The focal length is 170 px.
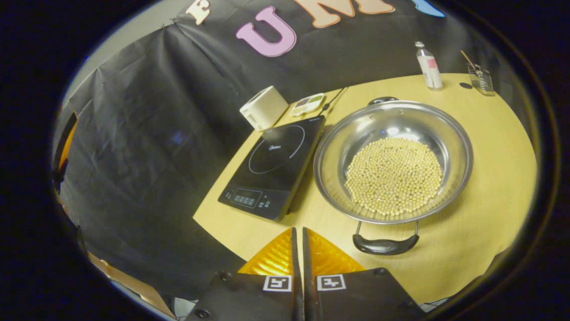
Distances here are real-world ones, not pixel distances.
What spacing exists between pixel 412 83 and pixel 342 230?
61.2cm

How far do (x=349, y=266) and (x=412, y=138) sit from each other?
0.320 meters

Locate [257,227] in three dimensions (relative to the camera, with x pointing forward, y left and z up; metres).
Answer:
(0.363, 0.069, -0.186)

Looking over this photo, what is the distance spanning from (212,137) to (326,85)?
0.730m

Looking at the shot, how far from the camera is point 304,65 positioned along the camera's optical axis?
65.0cm

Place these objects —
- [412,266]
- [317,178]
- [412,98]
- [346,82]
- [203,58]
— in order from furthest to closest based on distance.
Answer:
[203,58] > [346,82] > [412,98] > [317,178] > [412,266]

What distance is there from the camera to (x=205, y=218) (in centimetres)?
54.1

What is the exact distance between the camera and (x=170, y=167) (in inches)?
31.48

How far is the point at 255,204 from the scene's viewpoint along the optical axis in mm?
360

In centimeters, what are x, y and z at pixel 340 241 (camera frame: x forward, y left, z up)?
(23.5, -9.2, -15.7)

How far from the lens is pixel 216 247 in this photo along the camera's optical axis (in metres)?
0.825

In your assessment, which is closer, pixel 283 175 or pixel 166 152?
pixel 283 175

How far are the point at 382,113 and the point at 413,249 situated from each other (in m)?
0.308

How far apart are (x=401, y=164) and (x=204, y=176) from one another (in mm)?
998

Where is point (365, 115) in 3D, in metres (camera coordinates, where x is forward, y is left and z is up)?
(0.316, -0.175, 0.115)

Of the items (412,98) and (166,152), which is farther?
(166,152)

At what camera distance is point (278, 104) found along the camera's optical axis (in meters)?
0.807

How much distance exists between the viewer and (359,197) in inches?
10.42

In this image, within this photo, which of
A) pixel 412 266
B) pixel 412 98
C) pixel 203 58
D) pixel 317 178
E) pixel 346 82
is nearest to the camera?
pixel 412 266

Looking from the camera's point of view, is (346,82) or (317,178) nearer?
(317,178)

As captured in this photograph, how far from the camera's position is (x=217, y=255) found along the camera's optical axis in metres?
0.812

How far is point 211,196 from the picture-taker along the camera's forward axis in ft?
2.089

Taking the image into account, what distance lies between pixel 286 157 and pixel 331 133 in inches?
5.70
